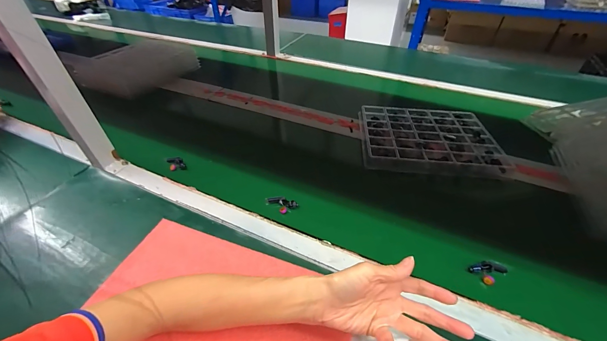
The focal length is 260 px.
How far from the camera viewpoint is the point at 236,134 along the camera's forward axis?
1.31m

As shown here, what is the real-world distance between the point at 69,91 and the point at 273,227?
45.5cm

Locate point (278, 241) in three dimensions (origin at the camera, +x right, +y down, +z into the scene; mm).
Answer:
(-41, 115, 423)

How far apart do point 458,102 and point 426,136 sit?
36.5 cm

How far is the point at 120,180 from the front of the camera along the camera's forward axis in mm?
524

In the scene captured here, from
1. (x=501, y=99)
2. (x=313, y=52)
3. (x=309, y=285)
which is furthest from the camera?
(x=313, y=52)

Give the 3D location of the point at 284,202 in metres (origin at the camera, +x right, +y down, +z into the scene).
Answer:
(-0.034, 0.058, 0.472)

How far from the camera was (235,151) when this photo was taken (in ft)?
4.63

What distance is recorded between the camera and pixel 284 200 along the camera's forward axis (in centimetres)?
47.4

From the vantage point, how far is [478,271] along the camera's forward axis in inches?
15.07

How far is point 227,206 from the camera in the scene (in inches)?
18.83

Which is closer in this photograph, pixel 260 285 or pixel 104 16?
pixel 260 285

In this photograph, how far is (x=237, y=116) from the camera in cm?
123.6

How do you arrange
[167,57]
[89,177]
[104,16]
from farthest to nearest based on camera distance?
[104,16] > [167,57] > [89,177]

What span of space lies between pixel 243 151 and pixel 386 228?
109.3cm

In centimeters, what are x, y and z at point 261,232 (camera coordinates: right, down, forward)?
(-7.0, 10.3, 43.6)

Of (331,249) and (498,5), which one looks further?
(498,5)

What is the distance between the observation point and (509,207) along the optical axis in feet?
2.12

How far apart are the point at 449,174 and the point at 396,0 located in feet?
7.76

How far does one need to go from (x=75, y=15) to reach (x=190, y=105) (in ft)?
4.04

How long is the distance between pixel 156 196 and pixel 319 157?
0.95 m

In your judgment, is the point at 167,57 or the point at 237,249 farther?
the point at 167,57

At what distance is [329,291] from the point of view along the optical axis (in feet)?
0.85
